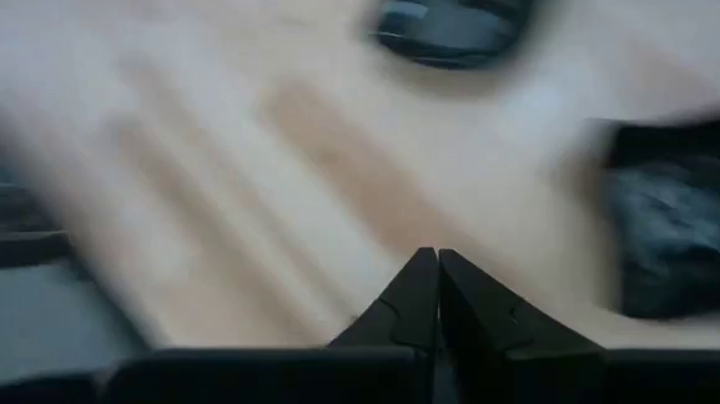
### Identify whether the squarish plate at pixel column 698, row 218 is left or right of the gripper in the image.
right

